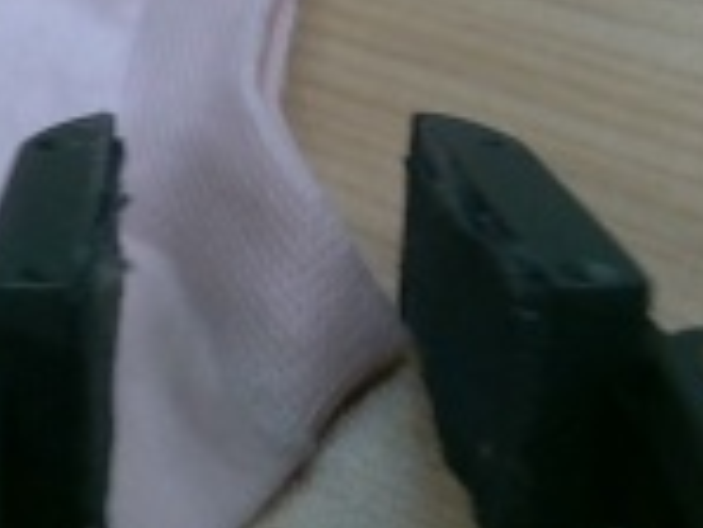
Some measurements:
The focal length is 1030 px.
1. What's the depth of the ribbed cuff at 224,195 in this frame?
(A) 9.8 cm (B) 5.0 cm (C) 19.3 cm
(A) 9.8 cm
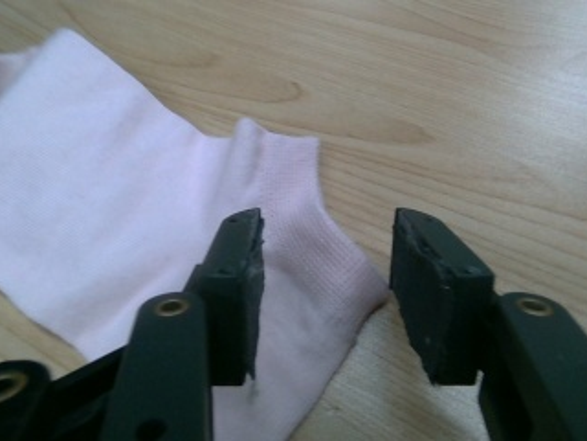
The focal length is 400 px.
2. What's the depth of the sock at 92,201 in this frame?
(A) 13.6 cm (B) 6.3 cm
(A) 13.6 cm
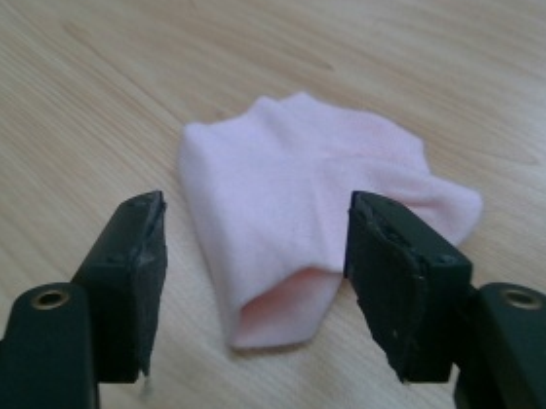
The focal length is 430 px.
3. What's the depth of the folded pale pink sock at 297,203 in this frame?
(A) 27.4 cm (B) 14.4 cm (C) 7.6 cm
(B) 14.4 cm
